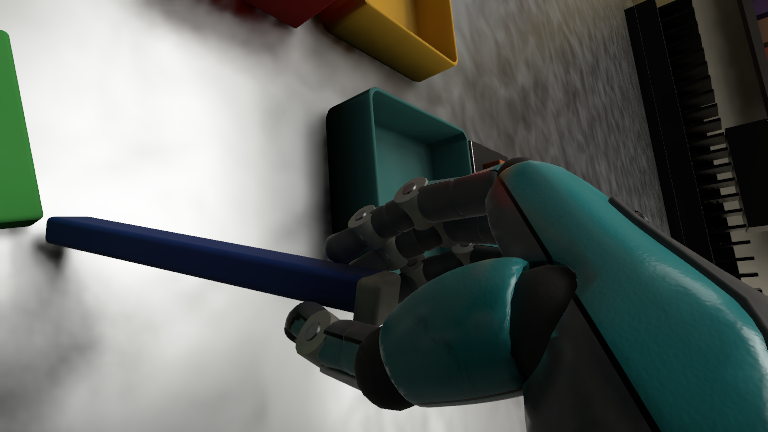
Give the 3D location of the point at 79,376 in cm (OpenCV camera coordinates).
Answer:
(-11.9, 6.3, 16.3)

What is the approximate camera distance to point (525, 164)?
0.083m

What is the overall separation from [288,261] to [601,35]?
5.336 feet

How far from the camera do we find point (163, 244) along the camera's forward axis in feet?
0.423

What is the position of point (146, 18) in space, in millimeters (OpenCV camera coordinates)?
(-119, -99, 209)

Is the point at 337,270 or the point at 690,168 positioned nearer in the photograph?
the point at 337,270

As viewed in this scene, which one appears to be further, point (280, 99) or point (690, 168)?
point (690, 168)

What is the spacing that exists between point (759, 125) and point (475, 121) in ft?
6.380

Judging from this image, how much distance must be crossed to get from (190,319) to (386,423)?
0.527ft

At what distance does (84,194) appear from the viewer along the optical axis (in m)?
0.175

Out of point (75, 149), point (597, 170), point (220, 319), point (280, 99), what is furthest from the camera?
point (597, 170)

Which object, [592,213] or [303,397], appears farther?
[303,397]

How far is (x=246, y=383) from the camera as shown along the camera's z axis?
0.215 metres

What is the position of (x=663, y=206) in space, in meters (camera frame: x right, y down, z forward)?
(1.327, -0.045, 1.973)

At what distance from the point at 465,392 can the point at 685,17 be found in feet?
8.939

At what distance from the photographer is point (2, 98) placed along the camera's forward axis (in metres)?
0.146

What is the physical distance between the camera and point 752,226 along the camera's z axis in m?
1.729

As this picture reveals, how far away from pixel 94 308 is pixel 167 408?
0.179 ft

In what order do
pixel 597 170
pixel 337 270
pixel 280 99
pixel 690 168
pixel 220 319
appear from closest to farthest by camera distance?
pixel 337 270, pixel 220 319, pixel 280 99, pixel 597 170, pixel 690 168

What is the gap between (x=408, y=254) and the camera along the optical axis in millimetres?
124

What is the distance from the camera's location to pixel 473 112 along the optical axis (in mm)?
493

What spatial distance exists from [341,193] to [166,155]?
0.107 meters

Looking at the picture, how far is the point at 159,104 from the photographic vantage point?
206 mm
